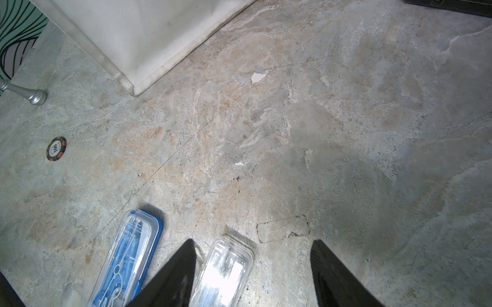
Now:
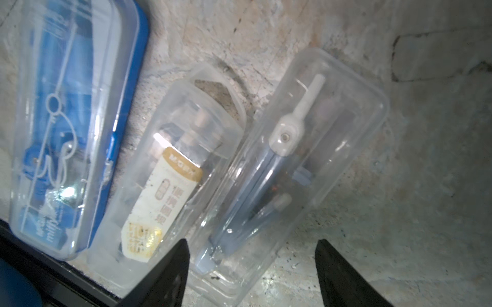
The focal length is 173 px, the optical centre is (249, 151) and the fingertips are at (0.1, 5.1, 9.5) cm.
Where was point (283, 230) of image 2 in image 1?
out of view
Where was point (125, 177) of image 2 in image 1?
out of view
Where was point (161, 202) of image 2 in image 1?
out of view
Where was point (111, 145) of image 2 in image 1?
[136, 287]
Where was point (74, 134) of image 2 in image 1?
[121, 283]
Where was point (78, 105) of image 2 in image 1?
[126, 268]
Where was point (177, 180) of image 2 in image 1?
out of view
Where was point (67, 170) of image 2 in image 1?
[112, 305]
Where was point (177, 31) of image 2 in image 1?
[173, 227]
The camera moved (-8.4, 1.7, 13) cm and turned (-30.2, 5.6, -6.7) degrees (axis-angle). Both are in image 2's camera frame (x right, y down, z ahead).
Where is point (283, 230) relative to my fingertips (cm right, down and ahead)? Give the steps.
Same point in image 1: out of view, so can't triangulate
Depth ≈ 10.8 cm
Right of the camera ≈ 2.1 cm
Down from the camera ≈ 4.6 cm
Offset = (right, down, depth) - fingertips = (2.1, 4.6, 10.8) - (0.1, 5.1, 9.5) = (2.0, -0.5, 1.3) cm
Would the fingertips close on that exact spot? maybe
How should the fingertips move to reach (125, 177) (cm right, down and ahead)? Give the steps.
Same point in image 1: out of view, so can't triangulate
Depth ≈ 10.4 cm
Right of the camera = (x - centre x) * depth / focal length = (125 - 249) * 10.4 / 173 = -7.5 cm
Down from the camera = (y - centre y) * depth / focal length = (177 - 151) * 10.4 / 173 = 1.6 cm
Offset = (right, down, depth) - fingertips = (-7.5, 1.6, 10.4) - (0.1, 5.1, 9.5) = (-7.6, -3.5, 0.9) cm
Would the fingertips close on that exact spot? no
